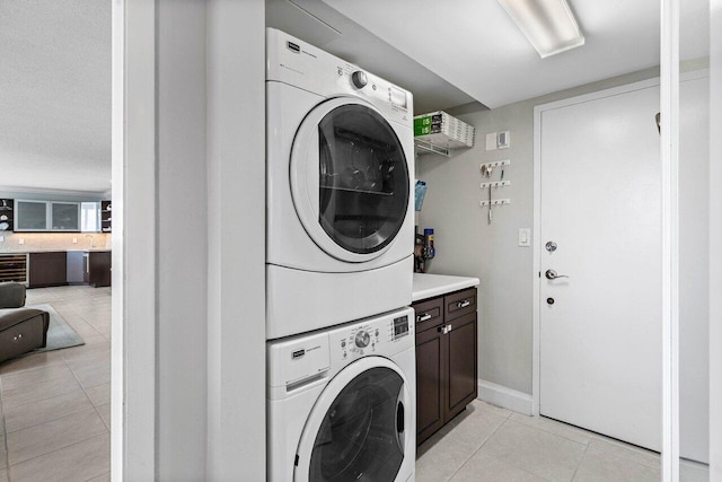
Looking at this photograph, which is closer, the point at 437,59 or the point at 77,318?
the point at 437,59

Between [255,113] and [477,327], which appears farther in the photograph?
[477,327]

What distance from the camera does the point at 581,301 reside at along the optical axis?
2312 millimetres

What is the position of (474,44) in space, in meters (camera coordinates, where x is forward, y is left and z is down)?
(1.82, -0.60, -1.03)

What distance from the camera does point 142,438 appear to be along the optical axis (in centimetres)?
99

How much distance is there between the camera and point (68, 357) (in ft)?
11.3

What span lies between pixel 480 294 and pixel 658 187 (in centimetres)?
131

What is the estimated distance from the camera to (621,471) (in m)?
1.90

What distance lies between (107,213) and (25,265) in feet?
6.51

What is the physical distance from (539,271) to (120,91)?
8.37 feet

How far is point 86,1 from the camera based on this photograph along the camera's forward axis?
1625 mm

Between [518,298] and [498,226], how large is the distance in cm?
56

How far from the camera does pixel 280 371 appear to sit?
1.13m

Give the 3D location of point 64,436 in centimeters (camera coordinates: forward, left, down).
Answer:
(214, 183, 120)

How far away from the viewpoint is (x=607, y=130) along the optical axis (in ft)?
7.29

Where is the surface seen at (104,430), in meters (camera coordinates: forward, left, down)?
(2.20, 1.63, 1.21)

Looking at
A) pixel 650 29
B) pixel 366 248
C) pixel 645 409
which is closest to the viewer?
pixel 366 248

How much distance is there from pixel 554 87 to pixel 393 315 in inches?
77.5

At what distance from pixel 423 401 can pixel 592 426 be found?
4.12ft

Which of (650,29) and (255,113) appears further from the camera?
(650,29)

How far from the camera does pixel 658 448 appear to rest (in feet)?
6.60

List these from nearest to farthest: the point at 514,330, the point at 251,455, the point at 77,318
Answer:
the point at 251,455 < the point at 514,330 < the point at 77,318

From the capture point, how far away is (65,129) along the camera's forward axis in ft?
12.5
